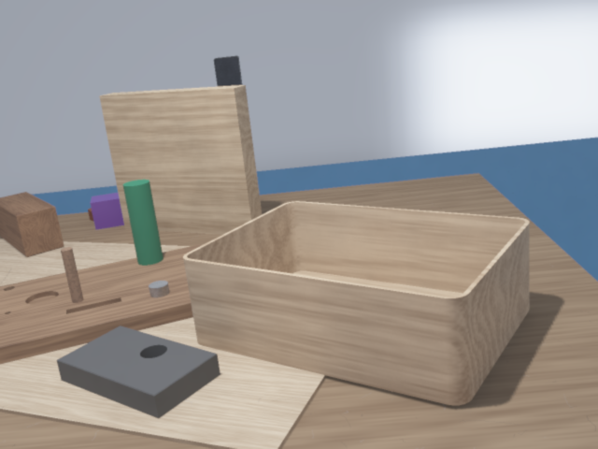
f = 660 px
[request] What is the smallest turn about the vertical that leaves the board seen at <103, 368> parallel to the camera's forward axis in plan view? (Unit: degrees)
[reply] ~52°.
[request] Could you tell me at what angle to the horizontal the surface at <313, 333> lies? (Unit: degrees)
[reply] ~90°.
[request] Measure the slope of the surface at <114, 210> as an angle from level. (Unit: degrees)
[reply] ~90°.
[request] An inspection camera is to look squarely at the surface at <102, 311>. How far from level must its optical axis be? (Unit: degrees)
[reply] ~87°.
